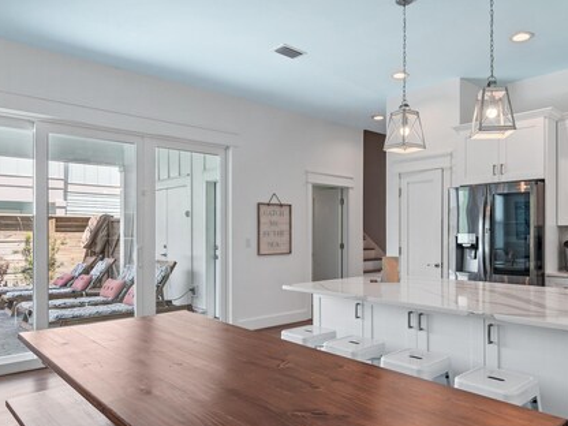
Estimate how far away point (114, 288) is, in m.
4.691
